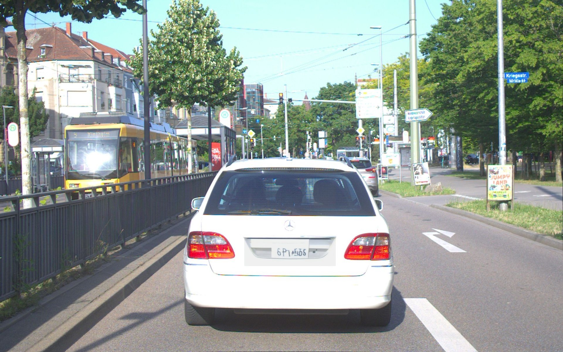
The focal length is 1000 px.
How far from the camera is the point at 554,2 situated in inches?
1690

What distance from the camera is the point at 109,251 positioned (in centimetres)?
1276

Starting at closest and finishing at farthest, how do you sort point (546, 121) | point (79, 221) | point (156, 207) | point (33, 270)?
point (33, 270) < point (79, 221) < point (156, 207) < point (546, 121)

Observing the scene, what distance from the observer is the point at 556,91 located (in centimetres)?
4447

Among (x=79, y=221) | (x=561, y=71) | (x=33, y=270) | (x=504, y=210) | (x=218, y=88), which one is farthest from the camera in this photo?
(x=561, y=71)

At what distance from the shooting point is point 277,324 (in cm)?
796

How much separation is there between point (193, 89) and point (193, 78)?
0.38 metres

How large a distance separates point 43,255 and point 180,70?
1994 centimetres

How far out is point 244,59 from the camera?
3009cm

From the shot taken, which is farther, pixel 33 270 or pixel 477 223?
pixel 477 223

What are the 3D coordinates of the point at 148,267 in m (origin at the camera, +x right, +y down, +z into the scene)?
(-1.62, 1.16, 12.42)

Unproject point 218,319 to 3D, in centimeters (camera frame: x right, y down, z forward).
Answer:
(-53, 127, 875)

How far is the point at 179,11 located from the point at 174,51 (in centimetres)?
118

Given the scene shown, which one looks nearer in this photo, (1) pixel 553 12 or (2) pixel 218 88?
(2) pixel 218 88

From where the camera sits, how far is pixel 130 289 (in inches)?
415

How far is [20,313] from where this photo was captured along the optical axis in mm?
8330

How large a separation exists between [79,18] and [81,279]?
336cm

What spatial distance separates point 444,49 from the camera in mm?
62203

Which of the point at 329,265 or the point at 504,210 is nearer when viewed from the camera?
the point at 329,265

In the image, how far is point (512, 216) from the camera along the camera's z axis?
2229 cm

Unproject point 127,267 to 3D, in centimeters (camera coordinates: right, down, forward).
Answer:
(-187, 115, 1232)

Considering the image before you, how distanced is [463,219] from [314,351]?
53.1ft

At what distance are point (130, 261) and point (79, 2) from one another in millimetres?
3457
